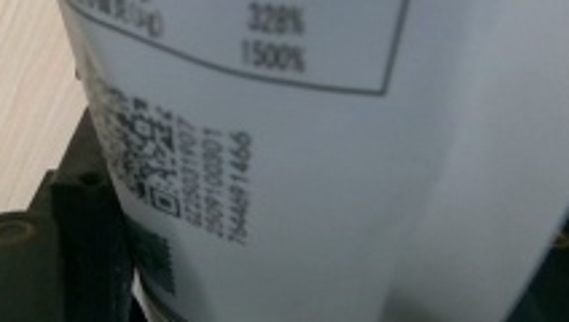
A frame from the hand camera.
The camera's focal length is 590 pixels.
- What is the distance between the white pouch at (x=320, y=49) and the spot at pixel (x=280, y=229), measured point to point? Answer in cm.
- 2.3 centimetres
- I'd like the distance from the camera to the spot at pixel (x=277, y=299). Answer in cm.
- 7.4 centimetres
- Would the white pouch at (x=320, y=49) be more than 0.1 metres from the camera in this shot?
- no
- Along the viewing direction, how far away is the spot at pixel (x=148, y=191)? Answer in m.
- 0.068 metres
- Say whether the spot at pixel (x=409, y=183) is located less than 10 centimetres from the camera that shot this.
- yes
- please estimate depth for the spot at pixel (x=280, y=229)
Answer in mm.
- 65 millimetres
